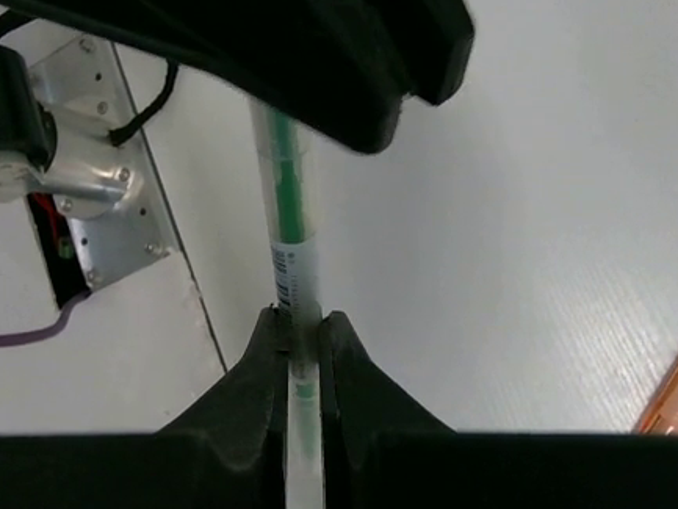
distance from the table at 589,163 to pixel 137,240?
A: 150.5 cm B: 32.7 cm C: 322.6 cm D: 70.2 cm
B
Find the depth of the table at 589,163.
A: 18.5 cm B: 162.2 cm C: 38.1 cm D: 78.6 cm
C
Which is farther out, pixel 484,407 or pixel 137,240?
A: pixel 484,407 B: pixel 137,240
B
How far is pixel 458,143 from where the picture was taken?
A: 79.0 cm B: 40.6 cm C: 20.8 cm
B
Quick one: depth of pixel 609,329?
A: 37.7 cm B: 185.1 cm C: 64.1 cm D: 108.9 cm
A
